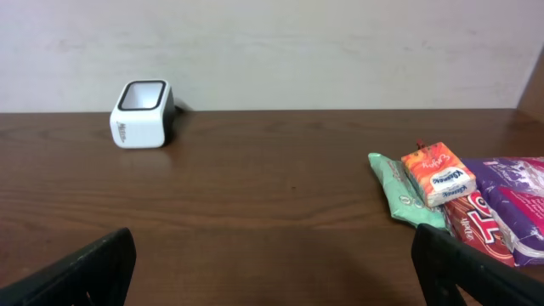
Query: How far must the arm move sideways so the gripper is aligned with the orange pack at (443, 178)? (in cm)
Result: right 19.3 centimetres
Query: How far is the red wrapper in front of your fingers, counting only the gripper's forward direction? (in cm)
Result: 15.6 centimetres
Query: What's the distance to the purple pouch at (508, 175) from the camera position? (in cm)
Result: 31.5 centimetres
Query: Tell me whether the red wrapper is left or right of the end effector.
Result: right
Query: how much do we shift the wrist sideways to center the fingers on the purple pouch
(in cm)
Result: right 27.4 centimetres
Query: Which side of the fingers is the pale green packet on, and how far over? (in cm)
Result: right 15.7 centimetres
Query: How far ahead along the tool axis is the orange pack at (443, 178) from the TCP? (in cm)
Result: 19.6 centimetres
